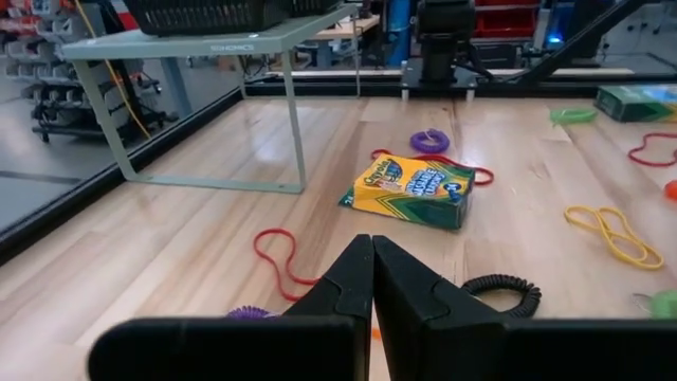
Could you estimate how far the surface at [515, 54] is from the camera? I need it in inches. ~127.8 inches.
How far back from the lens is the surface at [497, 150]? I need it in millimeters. ~409 millimeters.
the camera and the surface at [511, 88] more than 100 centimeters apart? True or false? False.
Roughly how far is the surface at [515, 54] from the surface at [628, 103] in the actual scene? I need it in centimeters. ~331.4 centimeters.
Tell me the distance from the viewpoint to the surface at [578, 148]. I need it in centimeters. ~40.0 centimeters.
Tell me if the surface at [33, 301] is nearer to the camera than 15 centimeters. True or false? False.
